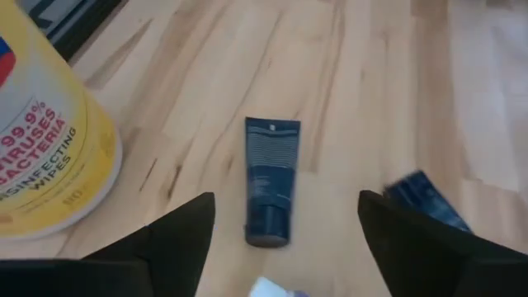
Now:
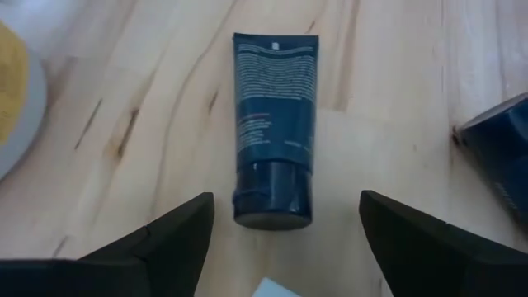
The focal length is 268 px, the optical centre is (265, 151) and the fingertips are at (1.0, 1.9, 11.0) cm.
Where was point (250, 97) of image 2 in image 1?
[256, 165]
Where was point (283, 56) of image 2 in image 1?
[277, 135]
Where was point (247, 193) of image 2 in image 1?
[252, 224]
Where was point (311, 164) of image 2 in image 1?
[291, 208]
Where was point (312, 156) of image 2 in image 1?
[292, 203]
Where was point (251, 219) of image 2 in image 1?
[254, 239]
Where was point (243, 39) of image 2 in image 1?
[252, 121]
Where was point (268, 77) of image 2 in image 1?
[267, 152]
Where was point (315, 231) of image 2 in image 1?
[293, 249]
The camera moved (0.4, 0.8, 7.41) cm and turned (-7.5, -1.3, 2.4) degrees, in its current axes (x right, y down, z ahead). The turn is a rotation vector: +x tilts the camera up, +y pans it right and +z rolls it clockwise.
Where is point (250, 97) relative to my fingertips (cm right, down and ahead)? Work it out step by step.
Same point in image 1: (256, 165)
Lens distortion: small
Corrected for the turn = (256, 165) rotated by (7.5, 1.3, -2.4) degrees = (262, 130)
Shift in y = 130 - 97 = 33 px
Pixels from centre = 130 - 151 = -21 px
Depth = (focal length * move down - pixels from centre * move ahead) / shift = (268 * 0.8 - (-21) * 7.41) / 33 = (214.4 - (-155.61)) / 33 = 370.01 / 33 = 11.2 cm
Right of the camera = (x - centre x) * depth / focal length = (250 - 265) * 11.2 / 268 = -0.6 cm
Down from the camera = (y - centre y) * depth / focal length = (97 - 151) * 11.2 / 268 = -2.3 cm
From the fingertips = (right, down, depth) - fingertips = (-0.6, -2.3, 11.2) - (1.0, 1.9, 11.0) = (-1.6, -4.2, 0.2) cm
Is that point where the fingertips would close? no
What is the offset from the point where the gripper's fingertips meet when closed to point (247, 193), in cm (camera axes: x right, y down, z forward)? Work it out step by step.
Same point in image 1: (252, 224)
Lens distortion: small
Corrected for the turn = (252, 224) rotated by (7.5, 1.3, -2.4) degrees = (261, 188)
Shift in x = 261 - 247 = 14 px
Pixels from centre = 261 - 265 = -4 px
Depth = (focal length * move right - pixels from centre * move ahead) / shift = (268 * 0.4 - (-4) * 7.41) / 14 = (107.2 - (-29.64)) / 14 = 136.84 / 14 = 9.8 cm
Right of the camera = (x - centre x) * depth / focal length = (247 - 265) * 9.8 / 268 = -0.7 cm
Down from the camera = (y - centre y) * depth / focal length = (193 - 151) * 9.8 / 268 = 1.5 cm
From the fingertips = (right, down, depth) - fingertips = (-0.7, 1.5, 9.8) - (1.0, 1.9, 11.0) = (-1.7, -0.4, -1.2) cm
Is that point where the fingertips would close? yes
